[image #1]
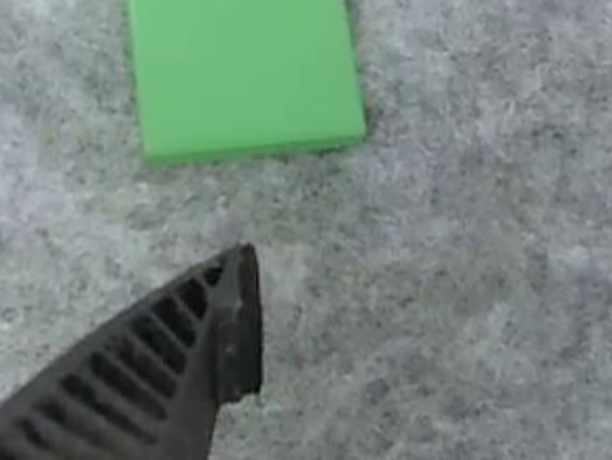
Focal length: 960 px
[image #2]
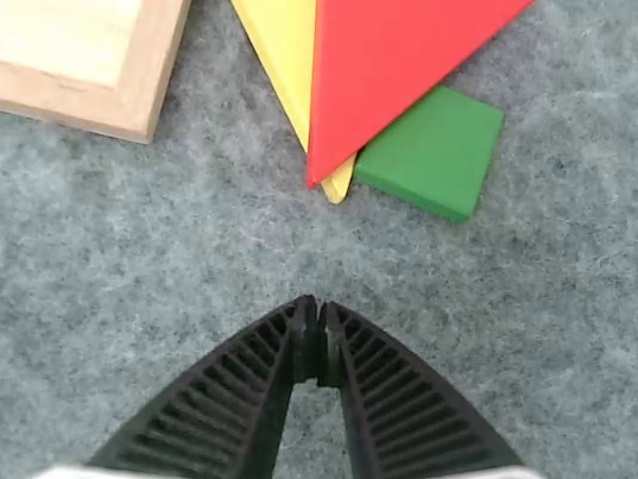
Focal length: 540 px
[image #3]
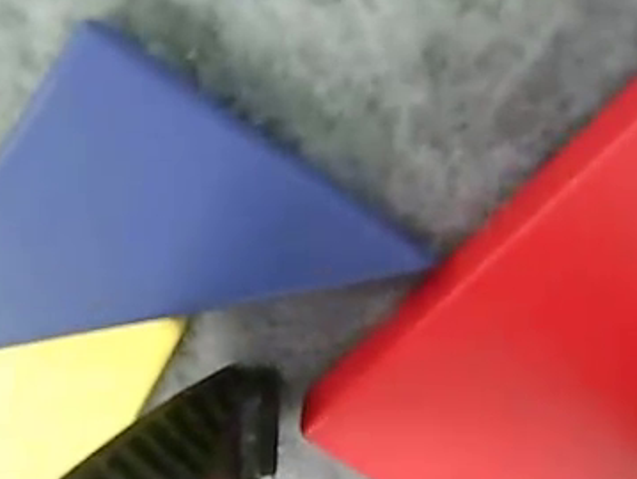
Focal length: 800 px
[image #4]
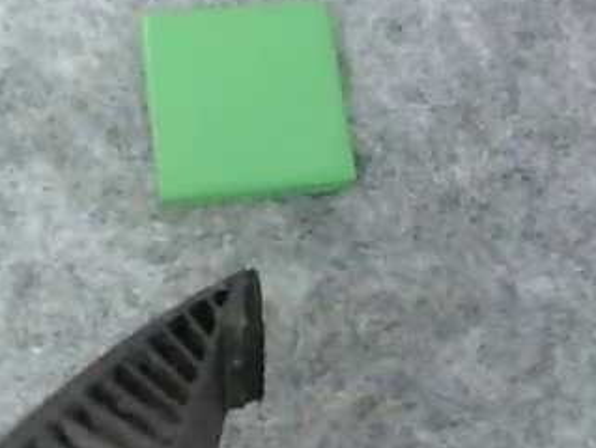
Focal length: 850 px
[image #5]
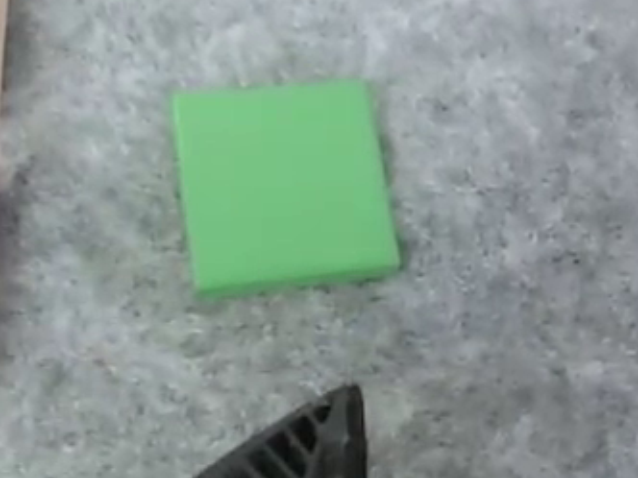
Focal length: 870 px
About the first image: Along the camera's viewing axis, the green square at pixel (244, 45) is 15.4 centimetres out.
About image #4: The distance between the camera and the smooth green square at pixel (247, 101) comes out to 15.4 centimetres.
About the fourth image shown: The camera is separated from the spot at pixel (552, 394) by 16.2 centimetres.
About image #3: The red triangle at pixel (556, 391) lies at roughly 11.2 centimetres from the camera.
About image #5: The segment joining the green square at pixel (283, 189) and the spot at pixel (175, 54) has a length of 3.5 centimetres.
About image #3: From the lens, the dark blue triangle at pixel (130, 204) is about 9.6 centimetres away.
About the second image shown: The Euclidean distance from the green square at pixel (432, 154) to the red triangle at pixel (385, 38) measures 3.4 centimetres.
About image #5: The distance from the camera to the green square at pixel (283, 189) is 15.5 centimetres.
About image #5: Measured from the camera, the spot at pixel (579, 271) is 16.5 centimetres away.
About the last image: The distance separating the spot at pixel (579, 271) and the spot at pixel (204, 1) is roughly 8.9 centimetres.
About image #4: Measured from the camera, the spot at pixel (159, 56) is 15.3 centimetres away.
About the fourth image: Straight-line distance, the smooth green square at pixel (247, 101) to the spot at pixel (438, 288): 5.0 centimetres.
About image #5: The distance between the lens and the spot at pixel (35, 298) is 15.3 centimetres.
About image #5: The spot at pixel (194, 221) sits 15.2 centimetres from the camera.
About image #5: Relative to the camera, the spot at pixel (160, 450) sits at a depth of 14.8 centimetres.
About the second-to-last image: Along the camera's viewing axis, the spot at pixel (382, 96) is 16.9 centimetres out.
